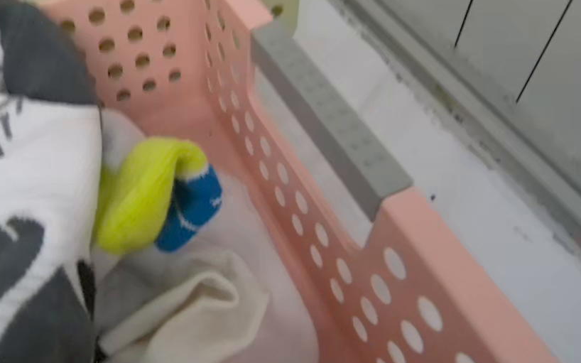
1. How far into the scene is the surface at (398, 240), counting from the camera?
It's roughly 14.1 centimetres from the lens.
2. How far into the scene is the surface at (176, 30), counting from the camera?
It's roughly 22.7 centimetres from the lens.
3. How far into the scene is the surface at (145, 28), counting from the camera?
It's roughly 21.8 centimetres from the lens.
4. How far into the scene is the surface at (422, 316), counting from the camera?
It's roughly 14.4 centimetres from the lens.
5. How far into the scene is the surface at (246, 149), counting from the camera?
It's roughly 23.2 centimetres from the lens.
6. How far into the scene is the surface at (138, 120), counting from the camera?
It's roughly 24.8 centimetres from the lens.
